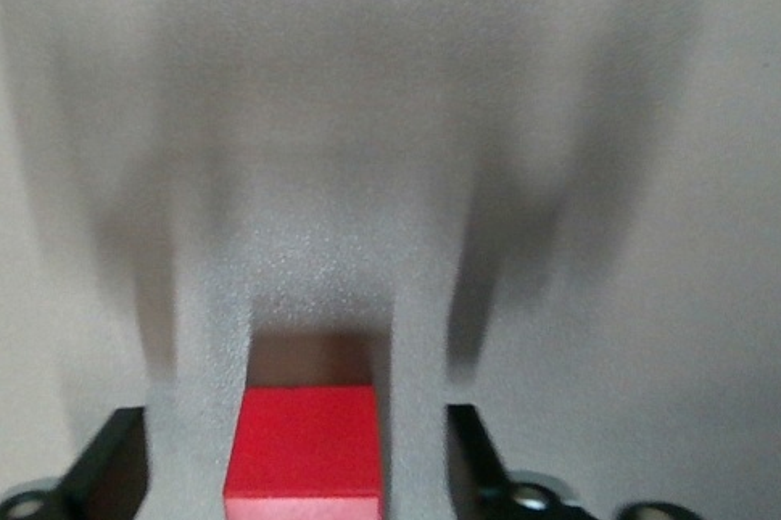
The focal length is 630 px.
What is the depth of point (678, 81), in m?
0.134
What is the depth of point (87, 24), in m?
0.132
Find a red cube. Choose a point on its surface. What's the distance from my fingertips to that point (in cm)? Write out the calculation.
Where the fingertips would meet: at (295, 425), depth ≈ 16.4 cm
Red cube: at (303, 495), depth ≈ 13.4 cm
Forward = object depth − fingertip depth = 13.4 − 16.4 = -3.0 cm
Right of the fingertips ≈ 0.4 cm
Down from the fingertips ≈ 0.4 cm
Straight-line distance = √(forward² + right² + down²) = √((-3.0)² + 0.4² + 0.4²) = 3.1 cm
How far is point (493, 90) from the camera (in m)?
0.136
